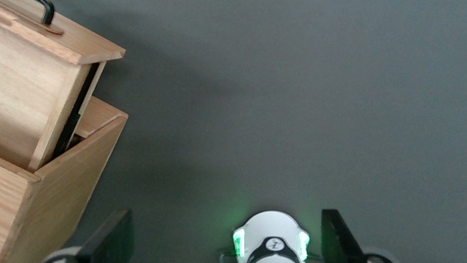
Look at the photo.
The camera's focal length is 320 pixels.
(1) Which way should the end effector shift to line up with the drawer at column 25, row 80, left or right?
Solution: Left.
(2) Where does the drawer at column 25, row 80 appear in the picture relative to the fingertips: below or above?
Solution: Above.
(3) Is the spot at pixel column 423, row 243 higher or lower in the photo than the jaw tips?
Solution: Lower.
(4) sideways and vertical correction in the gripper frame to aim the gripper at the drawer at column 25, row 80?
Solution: 29.7cm to the left, 5.1cm up.
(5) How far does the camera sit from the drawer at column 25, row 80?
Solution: 44.3cm.
